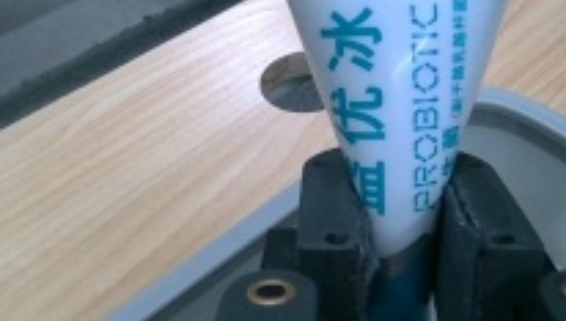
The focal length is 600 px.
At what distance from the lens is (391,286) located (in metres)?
0.091

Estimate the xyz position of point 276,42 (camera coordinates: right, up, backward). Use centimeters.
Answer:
(-0.3, 6.8, -34.4)

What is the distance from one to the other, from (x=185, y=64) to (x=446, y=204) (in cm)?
26.8

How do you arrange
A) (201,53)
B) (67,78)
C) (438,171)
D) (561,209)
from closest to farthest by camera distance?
(438,171) → (561,209) → (201,53) → (67,78)

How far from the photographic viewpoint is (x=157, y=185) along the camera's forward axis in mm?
280

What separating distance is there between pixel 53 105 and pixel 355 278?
0.921 ft

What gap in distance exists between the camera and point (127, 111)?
315 mm

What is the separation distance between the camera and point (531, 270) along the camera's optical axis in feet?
0.244

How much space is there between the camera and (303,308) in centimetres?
6.8

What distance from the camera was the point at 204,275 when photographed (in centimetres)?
11.6

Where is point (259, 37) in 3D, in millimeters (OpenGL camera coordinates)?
(-13, 72, -349)

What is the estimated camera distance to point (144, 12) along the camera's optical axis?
1.389m

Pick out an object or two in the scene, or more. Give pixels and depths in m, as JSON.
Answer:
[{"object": "toothpaste tube", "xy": [394, 1], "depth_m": 0.078}]

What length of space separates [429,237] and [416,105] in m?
0.022

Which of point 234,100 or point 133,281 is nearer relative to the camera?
point 133,281

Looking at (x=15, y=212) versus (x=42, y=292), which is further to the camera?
(x=15, y=212)

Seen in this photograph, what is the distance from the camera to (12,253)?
26.2 cm
